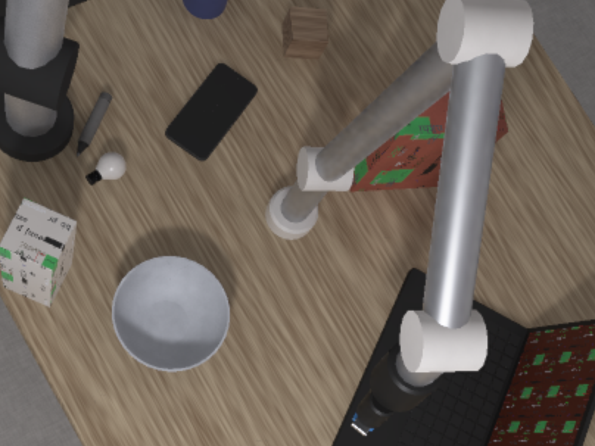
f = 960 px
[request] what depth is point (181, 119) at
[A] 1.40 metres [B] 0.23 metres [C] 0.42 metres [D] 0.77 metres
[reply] A
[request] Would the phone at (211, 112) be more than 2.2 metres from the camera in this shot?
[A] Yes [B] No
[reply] B
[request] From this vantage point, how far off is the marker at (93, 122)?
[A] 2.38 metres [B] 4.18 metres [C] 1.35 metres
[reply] C
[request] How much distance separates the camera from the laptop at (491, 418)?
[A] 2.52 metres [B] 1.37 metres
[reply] B
